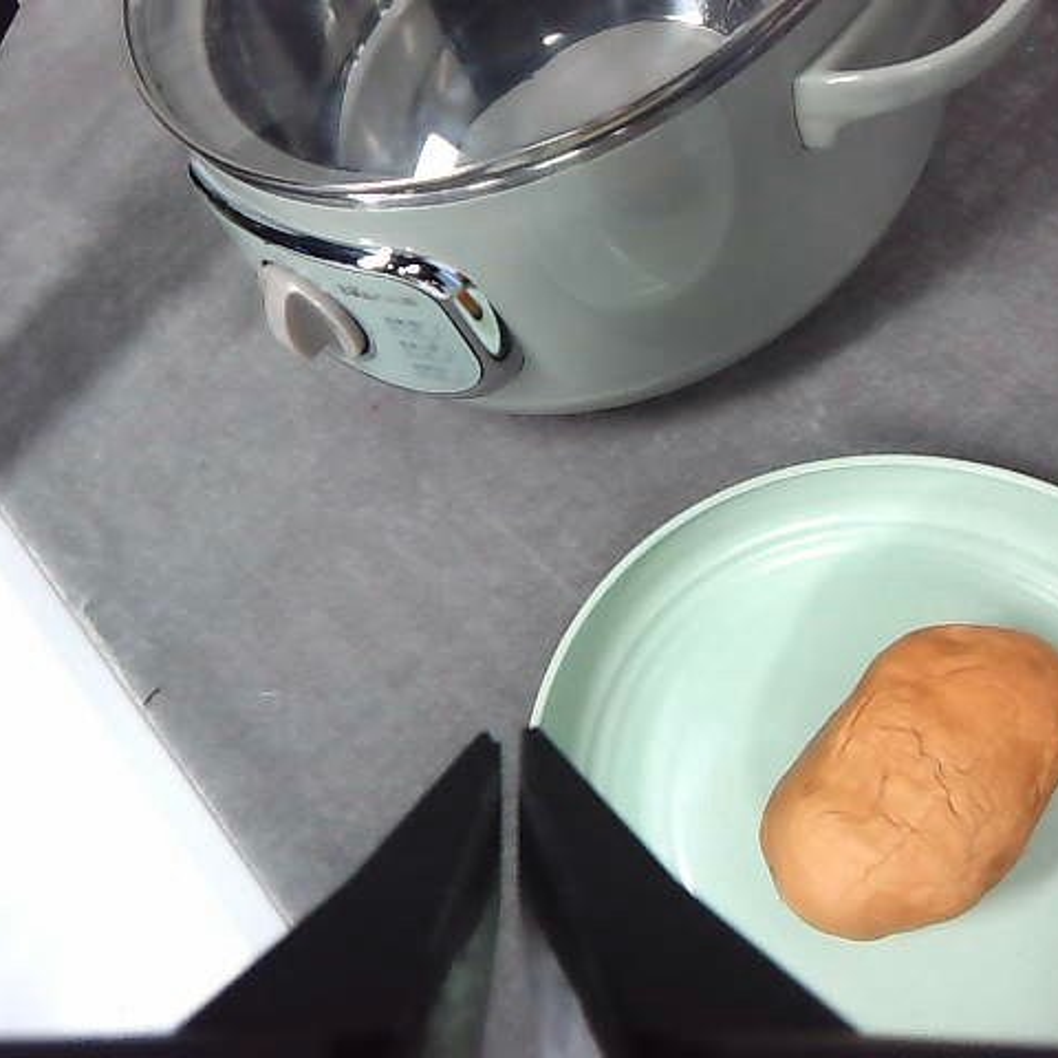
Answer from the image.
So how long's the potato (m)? 0.088
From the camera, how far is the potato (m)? 0.232
